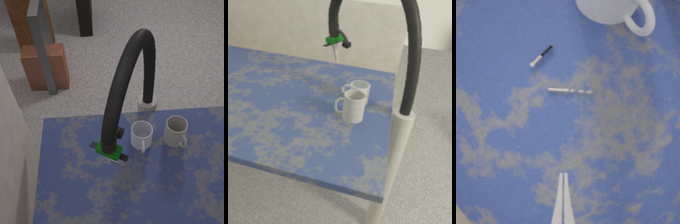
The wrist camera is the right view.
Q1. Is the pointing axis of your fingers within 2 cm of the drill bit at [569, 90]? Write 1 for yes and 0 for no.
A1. 0

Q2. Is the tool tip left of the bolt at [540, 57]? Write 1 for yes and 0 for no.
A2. 0

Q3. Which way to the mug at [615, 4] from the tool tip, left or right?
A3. My answer: right.

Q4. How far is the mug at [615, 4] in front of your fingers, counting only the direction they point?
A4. It's 2.4 in.

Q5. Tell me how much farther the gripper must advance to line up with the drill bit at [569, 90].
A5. Roughly 4.2 in.

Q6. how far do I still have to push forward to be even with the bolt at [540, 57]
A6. 4.4 in more.

